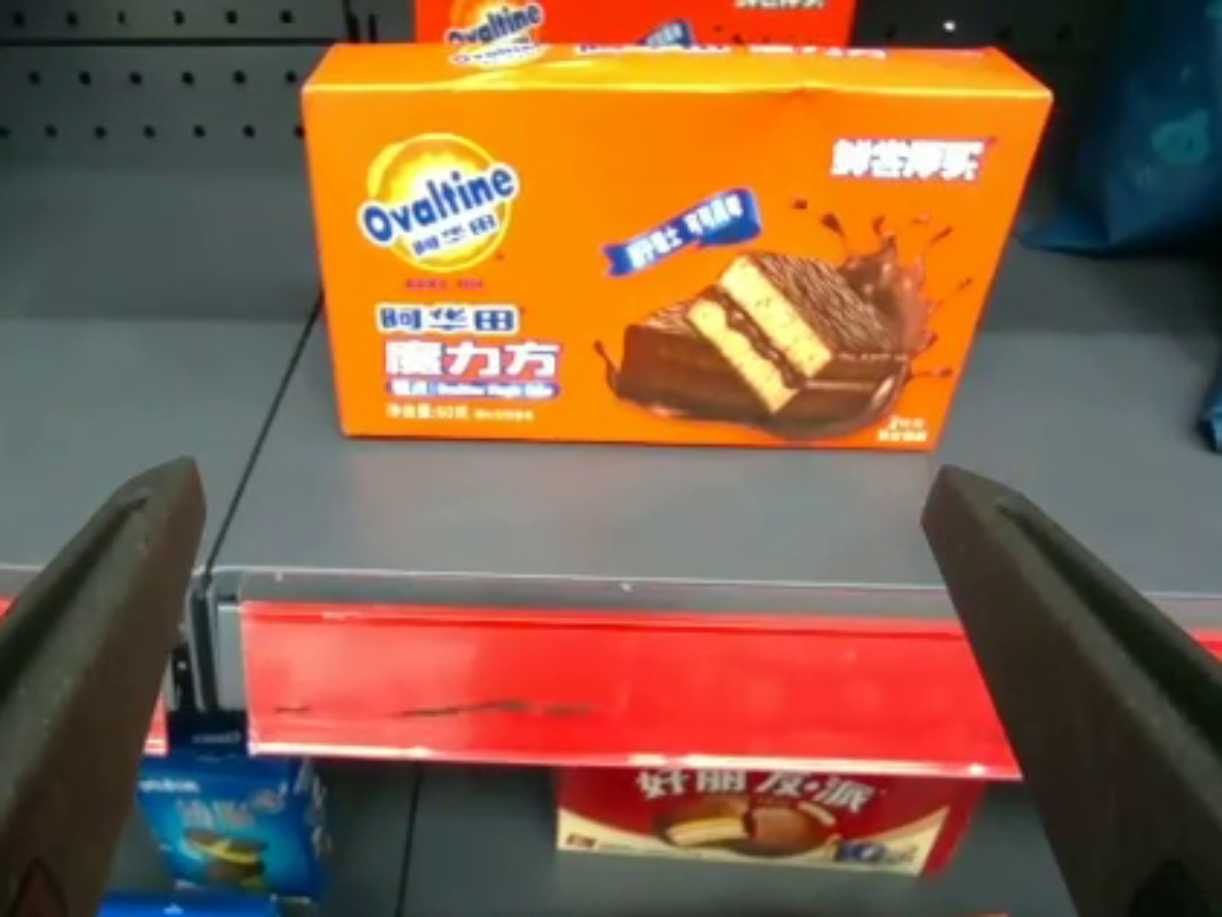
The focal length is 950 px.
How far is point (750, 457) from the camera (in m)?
0.28
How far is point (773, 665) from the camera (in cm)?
24.0
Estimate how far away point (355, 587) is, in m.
0.24
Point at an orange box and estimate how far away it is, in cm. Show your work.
Location: (666, 242)
Edge pixels: (318, 240), (1000, 250)
Size in pixels = √((1000 - 318)² + (250 - 240)²) = 682 px
Real size ≈ 17.5 cm
Distance = focal length × real size / size in pixels = 950 × 17.5 / 682 = 24.4 cm
